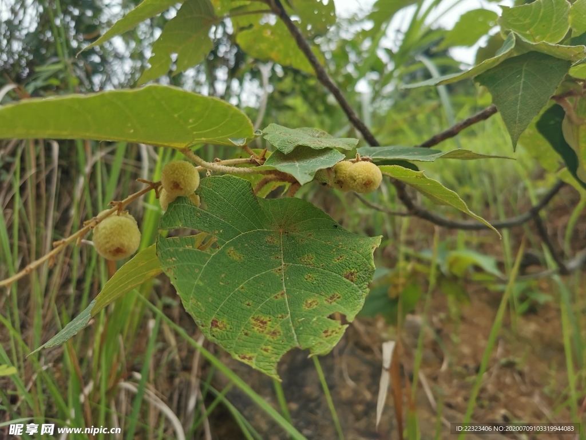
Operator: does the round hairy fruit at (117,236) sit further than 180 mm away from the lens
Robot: No
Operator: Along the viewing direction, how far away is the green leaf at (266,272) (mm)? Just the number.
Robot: 117
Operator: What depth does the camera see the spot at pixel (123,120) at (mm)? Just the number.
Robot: 102
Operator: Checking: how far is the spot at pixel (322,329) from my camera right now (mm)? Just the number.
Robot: 106
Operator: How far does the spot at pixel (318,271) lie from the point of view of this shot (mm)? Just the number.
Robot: 118
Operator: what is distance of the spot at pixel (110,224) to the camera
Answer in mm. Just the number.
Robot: 122
